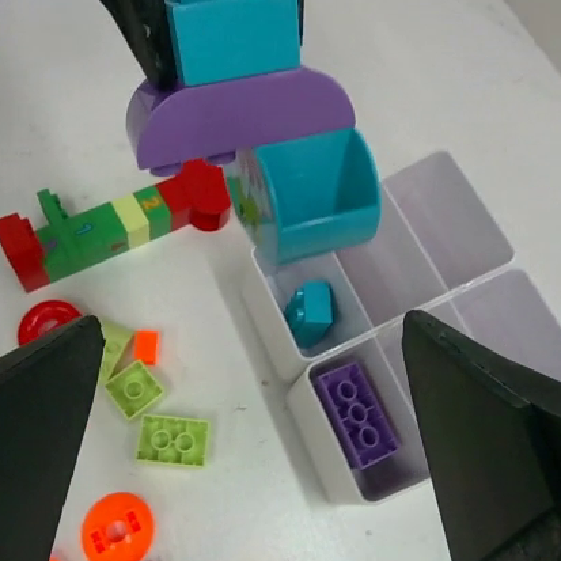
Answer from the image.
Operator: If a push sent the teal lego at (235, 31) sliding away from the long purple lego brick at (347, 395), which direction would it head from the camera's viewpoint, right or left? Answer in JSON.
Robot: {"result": "left"}
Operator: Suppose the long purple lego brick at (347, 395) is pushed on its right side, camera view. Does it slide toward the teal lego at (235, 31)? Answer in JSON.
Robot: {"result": "yes"}
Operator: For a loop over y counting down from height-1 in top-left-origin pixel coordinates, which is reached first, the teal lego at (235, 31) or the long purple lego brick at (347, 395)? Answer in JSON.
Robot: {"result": "the long purple lego brick"}
